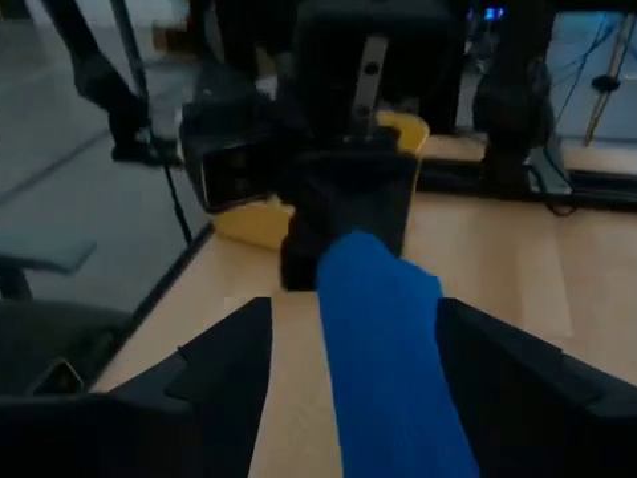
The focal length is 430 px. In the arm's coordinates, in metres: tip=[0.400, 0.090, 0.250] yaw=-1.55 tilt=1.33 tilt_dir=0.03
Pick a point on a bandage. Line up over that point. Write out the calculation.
Bandage: pixel (389, 352)
Where the gripper would land: (353, 443)
Gap right in the picture ~ 0.014 m
Gap up in the picture ~ 0.024 m
Picture right, in the arm's axes = (cos(yaw), sin(yaw)) = (cos(-1.55), sin(-1.55)) = (0.021, -1.000)
Picture up, in the arm's axes = (-sin(yaw), cos(yaw)) = (1.000, 0.021)
Move = gap right * picture right + gap up * picture up = 0.014 * (0.021, -1.000) + 0.024 * (1.000, 0.021) = (0.024, -0.013) m
New position = tip + move = (0.400, 0.090) + (0.024, -0.013) = (0.424, 0.077) m
Distance to move = sqrt(0.024**2 + (-0.013)**2) = 0.027 m
Already lined up (within 0.02 m)? 0.027 >= 0.02, so no
